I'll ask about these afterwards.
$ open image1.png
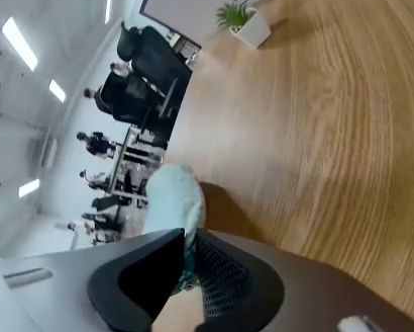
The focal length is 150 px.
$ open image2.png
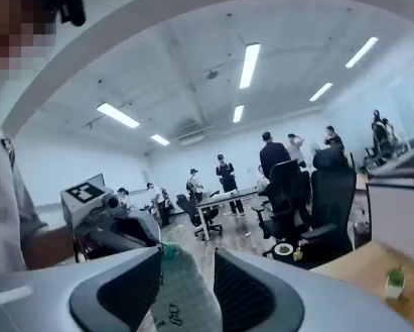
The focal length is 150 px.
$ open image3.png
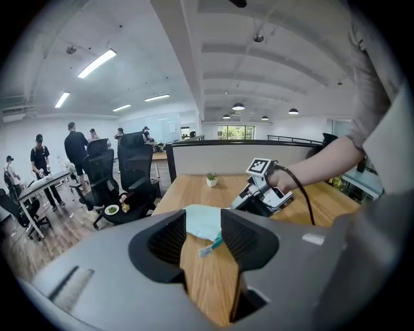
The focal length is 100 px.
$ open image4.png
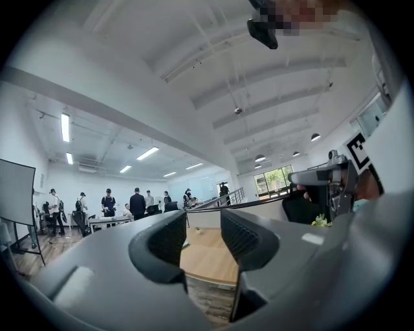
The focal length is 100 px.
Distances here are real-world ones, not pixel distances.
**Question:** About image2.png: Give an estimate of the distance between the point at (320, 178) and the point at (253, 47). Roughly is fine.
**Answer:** approx 2.08 metres

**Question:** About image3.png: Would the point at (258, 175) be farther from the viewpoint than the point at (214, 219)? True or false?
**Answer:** False.

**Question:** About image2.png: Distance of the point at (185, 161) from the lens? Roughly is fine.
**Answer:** 5.93 metres.

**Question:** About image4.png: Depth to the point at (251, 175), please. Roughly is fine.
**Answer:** Close to 6.87 metres.

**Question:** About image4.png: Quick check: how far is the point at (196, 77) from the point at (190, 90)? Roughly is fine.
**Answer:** Somewhere around 0.39 metres.

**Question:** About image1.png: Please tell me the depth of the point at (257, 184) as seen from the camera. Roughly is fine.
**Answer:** 0.17 metres, roughly.

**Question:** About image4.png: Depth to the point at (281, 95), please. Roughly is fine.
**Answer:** It's about 2.79 metres away.

